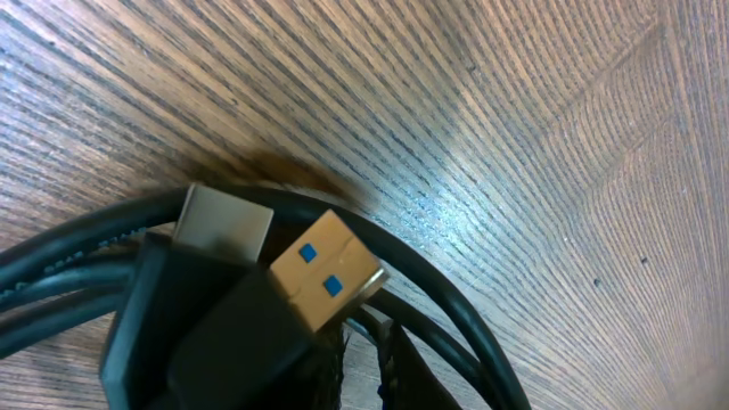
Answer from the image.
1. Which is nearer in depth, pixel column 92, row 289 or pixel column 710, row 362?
pixel column 92, row 289
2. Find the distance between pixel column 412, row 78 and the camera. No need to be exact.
approx. 0.08 metres
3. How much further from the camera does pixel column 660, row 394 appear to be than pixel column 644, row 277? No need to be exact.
approx. 0.13 metres
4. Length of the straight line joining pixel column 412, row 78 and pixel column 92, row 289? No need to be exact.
approx. 0.08 metres
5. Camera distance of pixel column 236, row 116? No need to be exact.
approx. 0.07 metres
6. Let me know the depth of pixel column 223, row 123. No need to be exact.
approx. 0.07 metres
